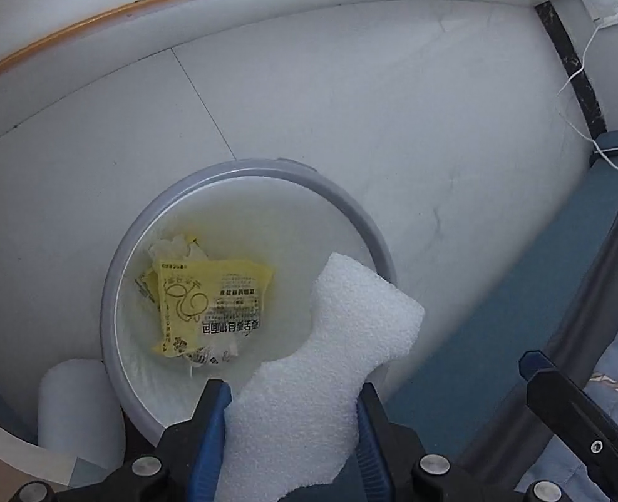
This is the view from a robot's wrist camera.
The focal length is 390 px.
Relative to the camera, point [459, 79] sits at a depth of 0.696 m.
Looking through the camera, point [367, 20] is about 0.592 m away.
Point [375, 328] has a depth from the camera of 0.115 m.
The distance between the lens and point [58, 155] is 0.368 m.
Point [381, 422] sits 0.090 m from the camera.
